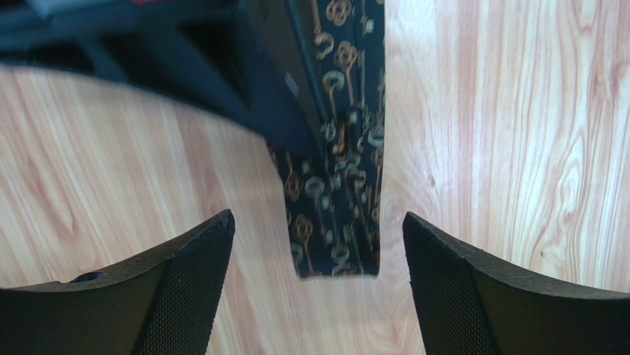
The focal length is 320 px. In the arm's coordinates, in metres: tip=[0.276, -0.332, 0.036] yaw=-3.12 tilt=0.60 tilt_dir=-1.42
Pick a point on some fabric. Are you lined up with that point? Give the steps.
Fabric: pixel (333, 181)
Where the gripper would land if lowered straight down: (320, 212)
Error right in the image ≈ 0.006 m
Error up in the image ≈ 0.016 m
Image right, in the arm's axes = (cos(yaw), sin(yaw)) = (cos(-3.12), sin(-3.12)) = (-1.000, -0.022)
Image up, in the arm's axes = (-sin(yaw), cos(yaw)) = (0.022, -1.000)
Move = error right × image right + error up × image up = 0.006 × (-1.000, -0.022) + 0.016 × (0.022, -1.000) = (-0.006, -0.016) m
New position = tip + move = (0.276, -0.332) + (-0.006, -0.016) = (0.270, -0.348) m
Length of the move = √((-0.006)² + (-0.016)²) = 0.017 m
Lined up (within 0.02 m)? 0.017 < 0.02, so yes
